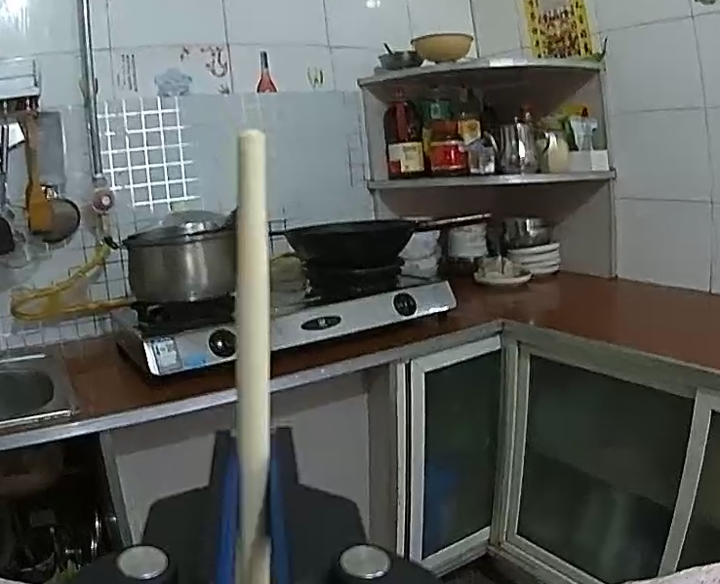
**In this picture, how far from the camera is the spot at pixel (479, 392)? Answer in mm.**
1375mm

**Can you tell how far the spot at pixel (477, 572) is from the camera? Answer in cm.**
149.7cm

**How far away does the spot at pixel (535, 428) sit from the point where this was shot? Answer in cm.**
138.2cm

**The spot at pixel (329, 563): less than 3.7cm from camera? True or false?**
false

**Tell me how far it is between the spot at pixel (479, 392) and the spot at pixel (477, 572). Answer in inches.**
21.4in

